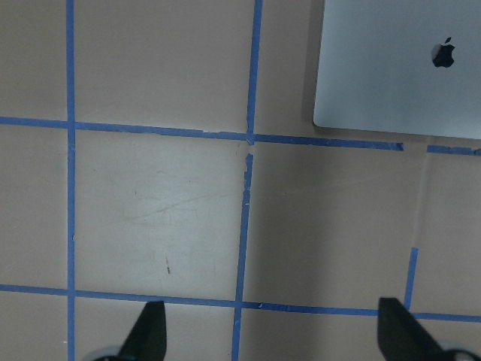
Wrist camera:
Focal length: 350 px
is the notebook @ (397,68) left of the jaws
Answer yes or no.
no
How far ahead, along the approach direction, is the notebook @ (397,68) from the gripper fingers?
approximately 31.0 cm
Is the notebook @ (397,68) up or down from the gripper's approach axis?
up
